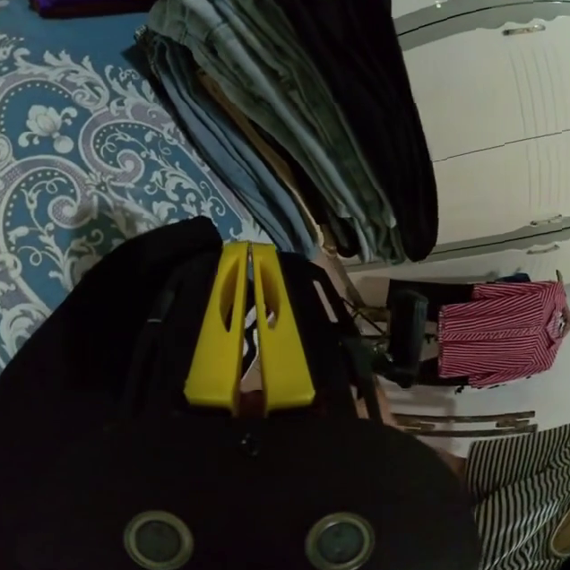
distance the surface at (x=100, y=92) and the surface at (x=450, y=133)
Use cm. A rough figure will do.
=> 149 cm
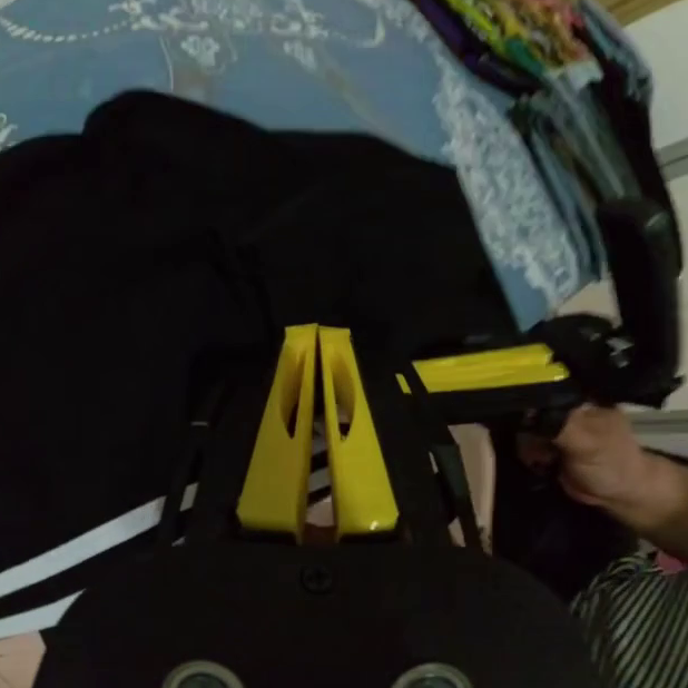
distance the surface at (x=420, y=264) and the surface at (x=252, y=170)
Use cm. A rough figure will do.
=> 19 cm
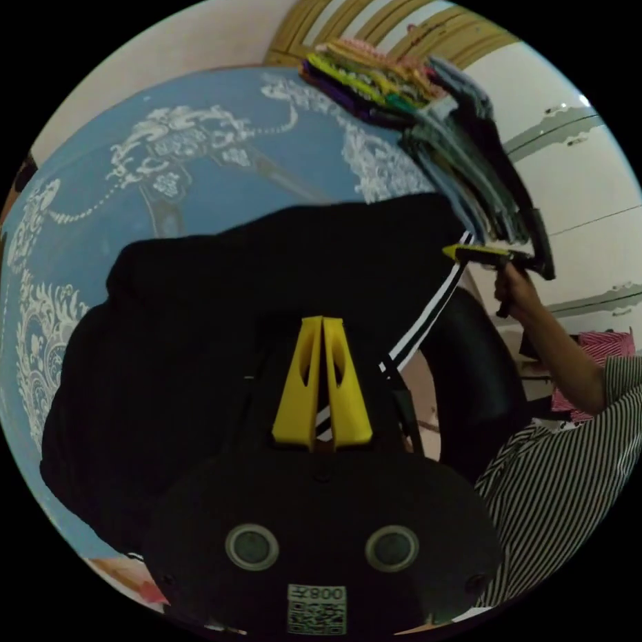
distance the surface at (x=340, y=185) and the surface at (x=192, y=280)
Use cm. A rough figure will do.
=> 34 cm
